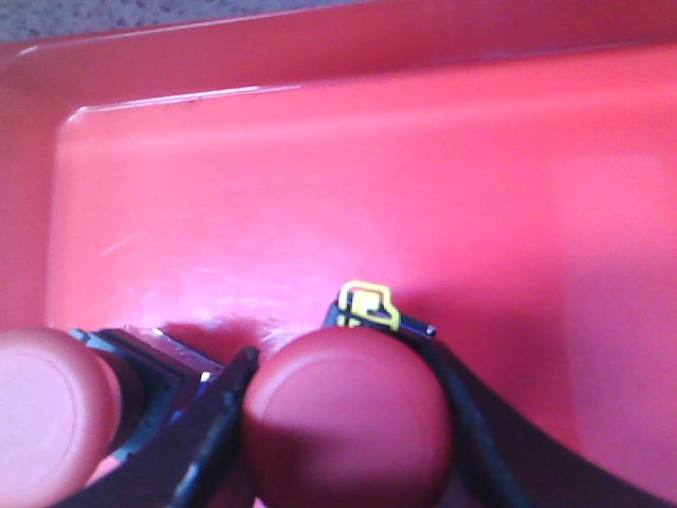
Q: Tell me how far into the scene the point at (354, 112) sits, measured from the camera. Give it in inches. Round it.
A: 8
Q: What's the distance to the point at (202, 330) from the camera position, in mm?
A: 185
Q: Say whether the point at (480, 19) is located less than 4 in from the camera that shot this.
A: no
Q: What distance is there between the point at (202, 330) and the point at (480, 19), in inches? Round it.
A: 6
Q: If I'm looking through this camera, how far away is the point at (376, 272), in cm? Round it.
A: 18
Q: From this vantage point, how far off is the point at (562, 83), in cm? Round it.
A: 18
